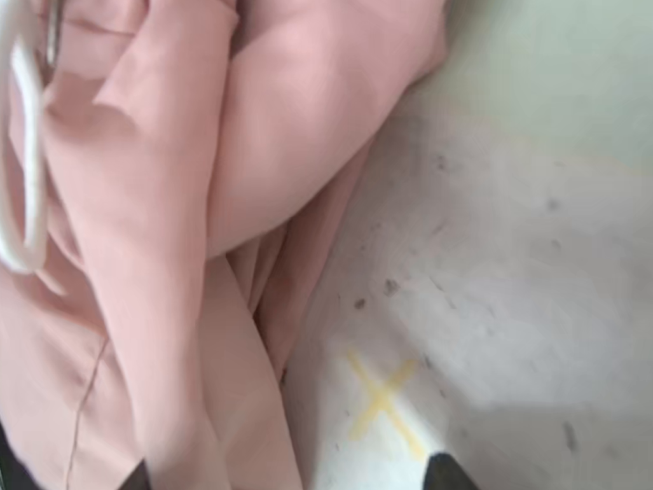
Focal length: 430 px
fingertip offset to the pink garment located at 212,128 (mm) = left 17 / up 65 / forward 29
